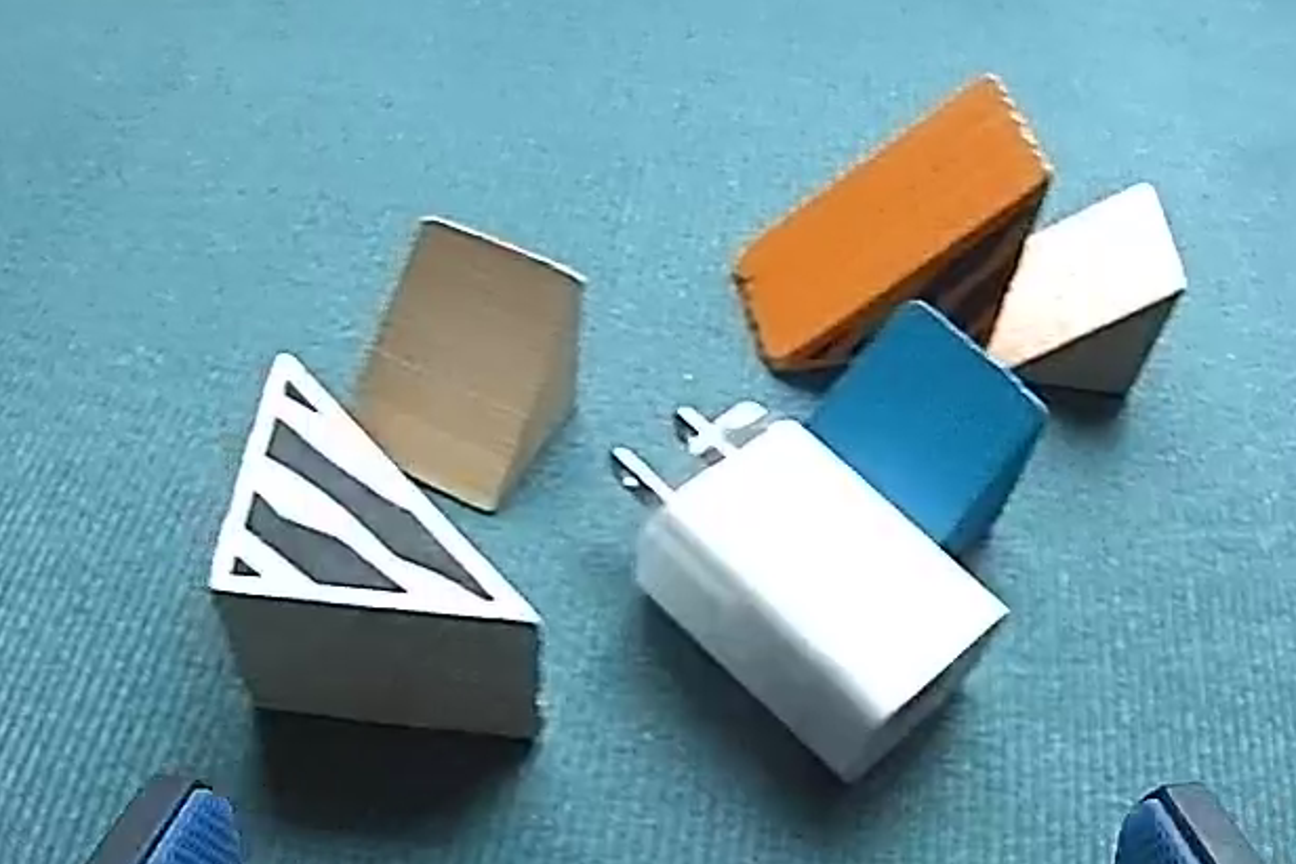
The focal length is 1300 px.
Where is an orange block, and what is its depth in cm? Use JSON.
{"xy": [886, 242], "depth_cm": 21.6}
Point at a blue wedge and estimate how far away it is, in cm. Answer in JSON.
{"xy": [933, 421], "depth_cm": 19.3}
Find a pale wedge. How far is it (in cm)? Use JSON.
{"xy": [1086, 286], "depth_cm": 22.1}
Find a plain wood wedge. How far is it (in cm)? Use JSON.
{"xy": [466, 362], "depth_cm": 19.8}
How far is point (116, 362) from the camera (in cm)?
21.2
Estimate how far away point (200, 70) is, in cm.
27.3
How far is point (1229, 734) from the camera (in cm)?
18.1
